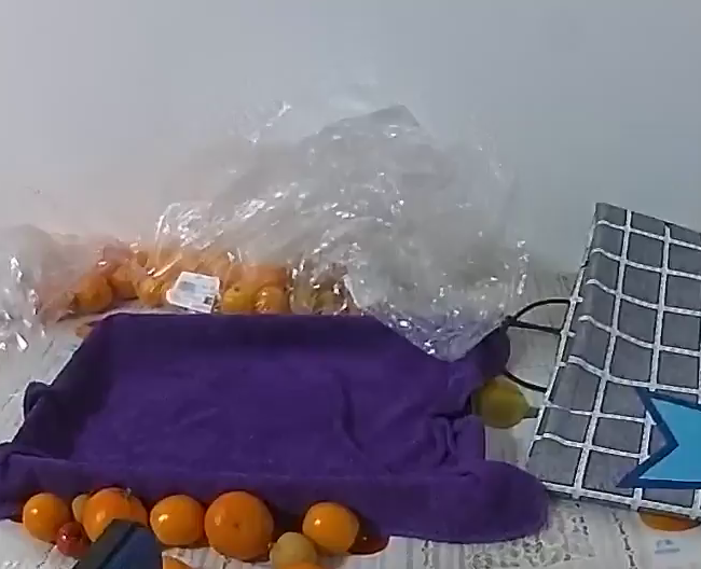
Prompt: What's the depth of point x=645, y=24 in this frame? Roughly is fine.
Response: 23 inches

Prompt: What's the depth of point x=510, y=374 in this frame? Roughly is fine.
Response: 21 inches

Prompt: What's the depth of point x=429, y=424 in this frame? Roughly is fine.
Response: 19 inches

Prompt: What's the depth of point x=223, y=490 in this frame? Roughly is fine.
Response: 16 inches

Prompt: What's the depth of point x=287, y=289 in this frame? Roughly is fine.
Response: 26 inches

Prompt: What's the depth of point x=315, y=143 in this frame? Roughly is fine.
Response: 26 inches

